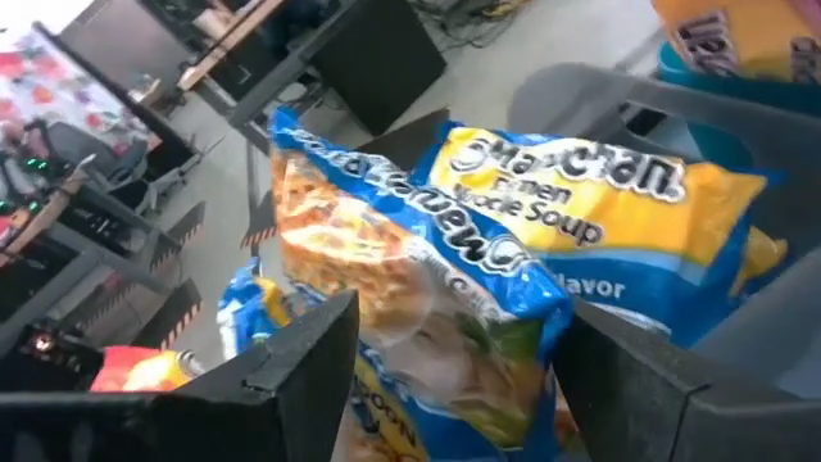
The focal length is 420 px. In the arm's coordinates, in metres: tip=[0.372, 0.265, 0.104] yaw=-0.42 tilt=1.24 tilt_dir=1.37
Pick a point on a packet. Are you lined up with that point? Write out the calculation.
Packet: at (466, 308)
Spot straight below the gripper: (452, 307)
Error right in the image ≈ 0.010 m
Error up in the image ≈ -0.012 m
Image right, in the arm's axes = (cos(yaw), sin(yaw)) = (cos(-0.42), sin(-0.42)) = (0.913, -0.408)
Image up, in the arm's axes = (-sin(yaw), cos(yaw)) = (0.408, 0.913)
Move = error right × image right + error up × image up = 0.010 × (0.913, -0.408) + (-0.012) × (0.408, 0.913) = (0.004, -0.015) m
Goal = tip + move = (0.372, 0.265) + (0.004, -0.015) = (0.376, 0.250) m
Length of the move = √(0.004² + (-0.015)²) = 0.016 m
Lined up (within 0.02 m)? 0.016 < 0.02, so yes
